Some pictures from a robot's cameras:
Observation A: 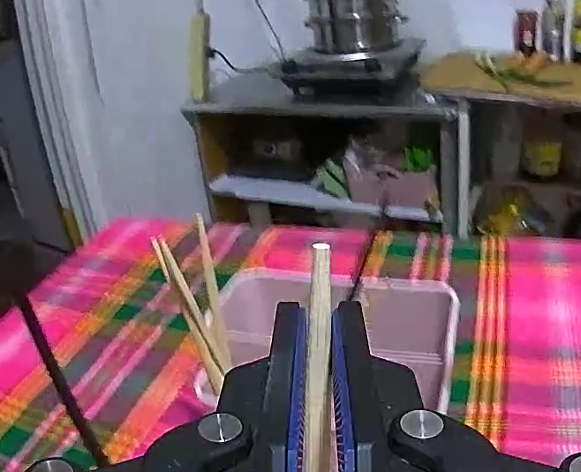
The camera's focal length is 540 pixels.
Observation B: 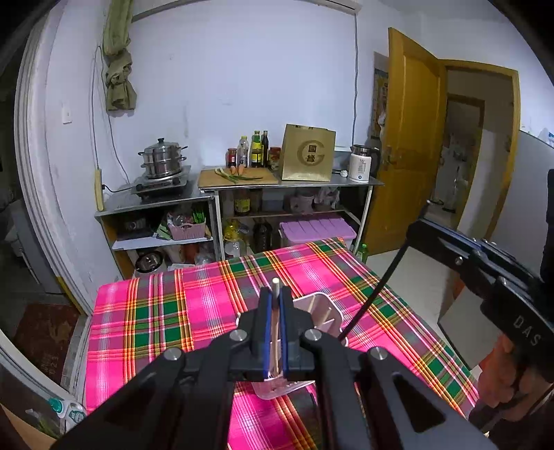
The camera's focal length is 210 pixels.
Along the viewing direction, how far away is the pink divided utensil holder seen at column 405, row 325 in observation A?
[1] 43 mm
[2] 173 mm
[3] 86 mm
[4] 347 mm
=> 4
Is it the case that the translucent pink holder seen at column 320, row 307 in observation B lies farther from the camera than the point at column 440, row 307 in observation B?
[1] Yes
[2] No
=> 2
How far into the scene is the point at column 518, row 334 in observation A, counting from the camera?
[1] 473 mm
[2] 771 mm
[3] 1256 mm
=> 1
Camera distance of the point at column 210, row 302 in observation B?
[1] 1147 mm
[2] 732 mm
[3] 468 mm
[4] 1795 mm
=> 3
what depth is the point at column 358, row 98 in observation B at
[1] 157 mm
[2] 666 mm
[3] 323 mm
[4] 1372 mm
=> 4
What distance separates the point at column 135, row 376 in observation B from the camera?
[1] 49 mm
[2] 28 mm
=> 1
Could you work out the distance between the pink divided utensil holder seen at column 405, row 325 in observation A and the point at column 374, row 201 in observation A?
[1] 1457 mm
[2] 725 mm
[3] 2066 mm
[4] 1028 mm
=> 4
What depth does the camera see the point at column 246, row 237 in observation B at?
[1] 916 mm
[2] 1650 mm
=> 2
